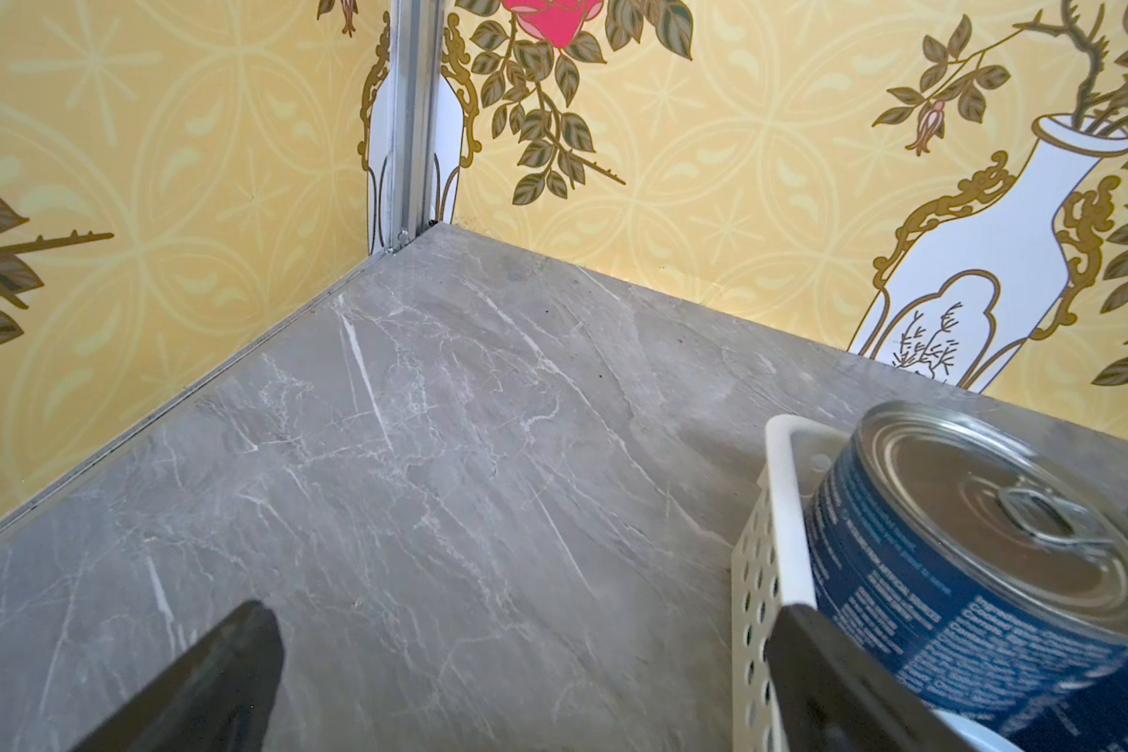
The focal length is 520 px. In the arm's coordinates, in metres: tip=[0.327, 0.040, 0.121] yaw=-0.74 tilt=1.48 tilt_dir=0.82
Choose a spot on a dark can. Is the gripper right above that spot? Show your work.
Dark can: at (988, 576)
Spot straight below the gripper: below the image
Offset right in the image: about 0.132 m
Offset up in the image: about 0.033 m
Image right, in the arm's axes = (cos(yaw), sin(yaw)) = (cos(-0.74), sin(-0.74)) = (0.738, -0.674)
Image up, in the arm's axes = (-sin(yaw), cos(yaw)) = (0.674, 0.738)
Move = offset right * image right + offset up * image up = 0.132 * (0.738, -0.674) + 0.033 * (0.674, 0.738) = (0.120, -0.065) m
Goal = tip + move = (0.327, 0.040) + (0.120, -0.065) = (0.447, -0.025) m
Distance to move = sqrt(0.120^2 + (-0.065)^2) = 0.136 m
Lined up (within 0.02 m)? 0.136 >= 0.02, so no
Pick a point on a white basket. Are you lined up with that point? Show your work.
White basket: at (803, 444)
Spot straight below the gripper: below the image
Offset right in the image: about 0.136 m
Offset up in the image: about 0.117 m
Image right, in the arm's axes = (cos(yaw), sin(yaw)) = (cos(-0.74), sin(-0.74)) = (0.738, -0.674)
Image up, in the arm's axes = (-sin(yaw), cos(yaw)) = (0.674, 0.738)
Move = offset right * image right + offset up * image up = 0.136 * (0.738, -0.674) + 0.117 * (0.674, 0.738) = (0.179, -0.005) m
Goal = tip + move = (0.327, 0.040) + (0.179, -0.005) = (0.506, 0.035) m
Distance to move = sqrt(0.179^2 + (-0.005)^2) = 0.179 m
Lined up (within 0.02 m)? 0.179 >= 0.02, so no
